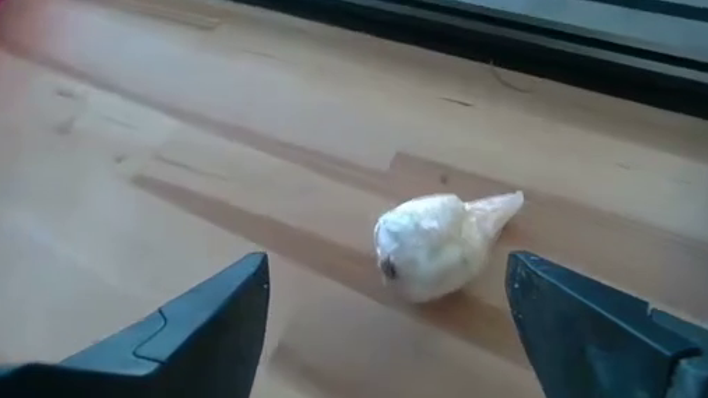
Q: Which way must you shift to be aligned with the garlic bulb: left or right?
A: Right.
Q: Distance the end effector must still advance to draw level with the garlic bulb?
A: ~1.7 in.
